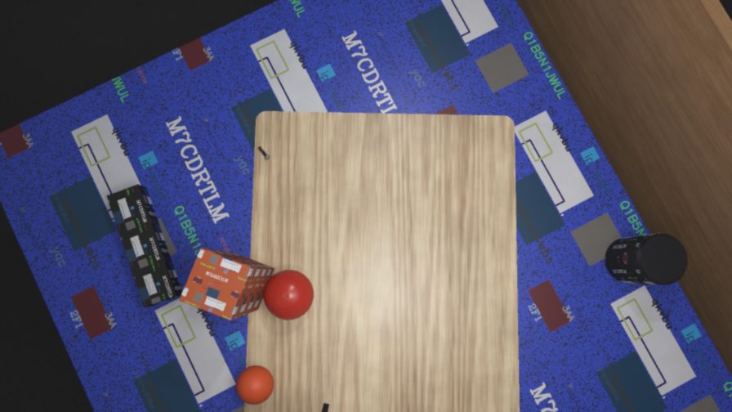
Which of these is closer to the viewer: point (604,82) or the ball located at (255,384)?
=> ball located at (255,384)
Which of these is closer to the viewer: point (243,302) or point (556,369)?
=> point (243,302)
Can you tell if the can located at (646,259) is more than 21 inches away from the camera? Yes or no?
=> Yes.
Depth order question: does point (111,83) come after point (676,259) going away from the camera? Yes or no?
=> Yes.
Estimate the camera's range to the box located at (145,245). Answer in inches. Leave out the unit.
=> 33.5
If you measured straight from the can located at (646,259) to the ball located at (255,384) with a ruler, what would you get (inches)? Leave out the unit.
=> 23.3
